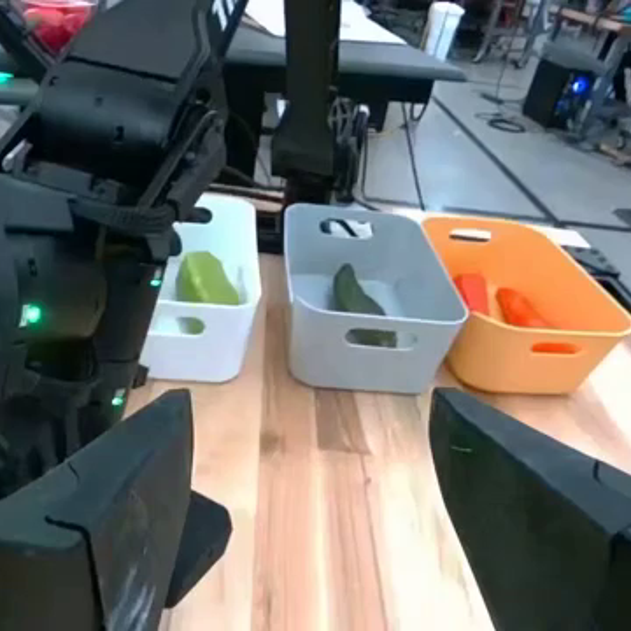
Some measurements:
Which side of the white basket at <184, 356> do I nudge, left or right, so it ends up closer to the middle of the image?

left

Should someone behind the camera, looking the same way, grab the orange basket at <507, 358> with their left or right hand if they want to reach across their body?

left

